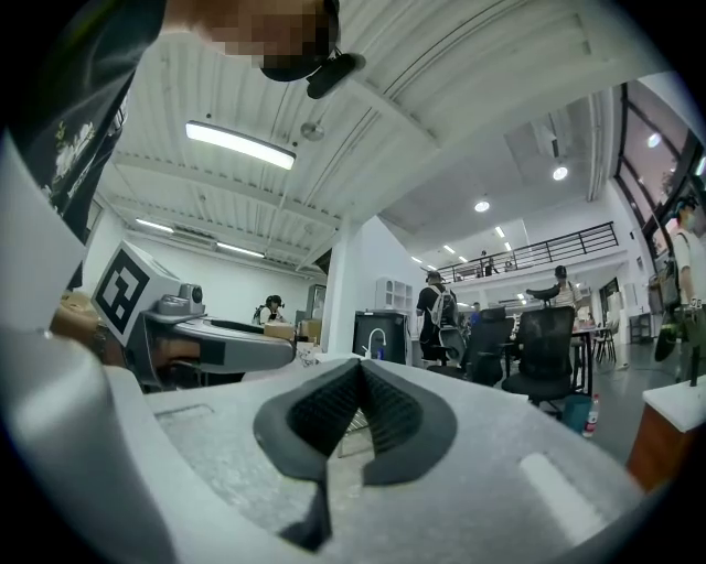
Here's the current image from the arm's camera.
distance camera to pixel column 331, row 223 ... 2.7 m.
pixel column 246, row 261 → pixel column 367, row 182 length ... 4.2 m.
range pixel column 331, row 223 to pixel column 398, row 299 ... 2.1 m.
